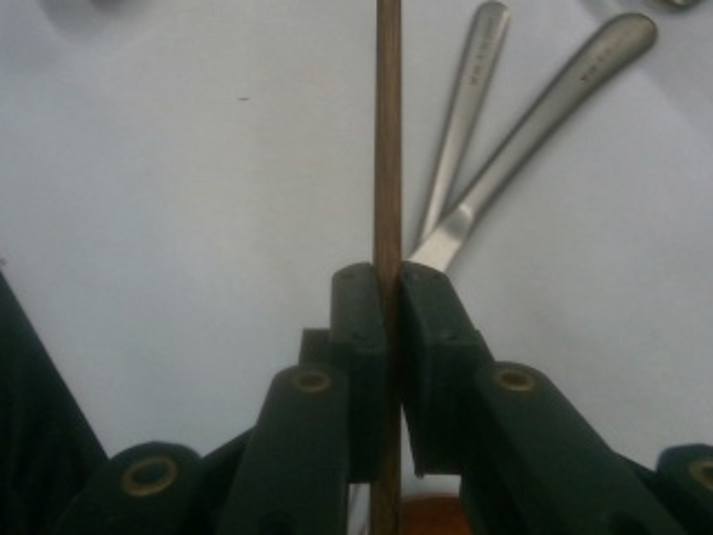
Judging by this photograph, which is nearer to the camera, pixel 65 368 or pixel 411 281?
pixel 411 281

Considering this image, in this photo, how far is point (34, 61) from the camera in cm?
18.8

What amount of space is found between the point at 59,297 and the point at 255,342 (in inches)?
2.88

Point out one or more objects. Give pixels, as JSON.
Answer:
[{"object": "thin brown chopstick", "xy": [388, 134]}]

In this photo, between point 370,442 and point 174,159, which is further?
point 174,159

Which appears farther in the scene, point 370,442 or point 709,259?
point 709,259

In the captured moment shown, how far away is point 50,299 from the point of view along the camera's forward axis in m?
0.169

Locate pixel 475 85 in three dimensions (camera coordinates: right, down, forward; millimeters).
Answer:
(44, -67, 180)

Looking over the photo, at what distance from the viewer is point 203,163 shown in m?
0.178

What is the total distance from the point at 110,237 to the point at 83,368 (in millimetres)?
47

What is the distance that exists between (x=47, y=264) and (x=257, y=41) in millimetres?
115

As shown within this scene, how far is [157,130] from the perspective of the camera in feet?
0.595

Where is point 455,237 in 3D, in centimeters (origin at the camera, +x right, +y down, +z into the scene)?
(3.3, -1.0, 16.4)

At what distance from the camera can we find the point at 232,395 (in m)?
0.162

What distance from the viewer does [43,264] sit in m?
0.172

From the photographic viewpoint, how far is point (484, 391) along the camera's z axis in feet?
0.221

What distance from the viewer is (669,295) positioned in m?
0.167

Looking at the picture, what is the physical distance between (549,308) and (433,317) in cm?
10.1
